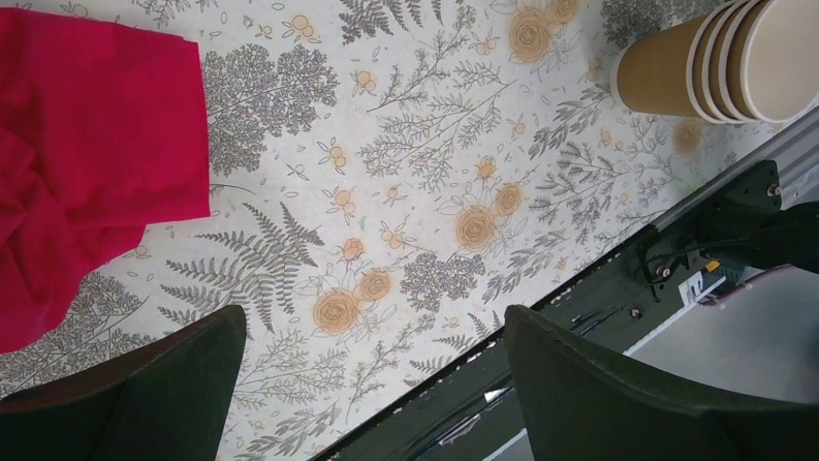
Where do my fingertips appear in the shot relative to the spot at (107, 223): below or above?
below
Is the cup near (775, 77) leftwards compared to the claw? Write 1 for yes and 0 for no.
0
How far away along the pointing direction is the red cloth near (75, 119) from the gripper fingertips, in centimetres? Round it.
16 centimetres
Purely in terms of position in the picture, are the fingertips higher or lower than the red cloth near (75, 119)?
lower
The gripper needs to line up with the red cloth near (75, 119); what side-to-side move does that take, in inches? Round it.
left: 8 inches
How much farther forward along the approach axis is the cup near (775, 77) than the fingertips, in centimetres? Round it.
21 centimetres
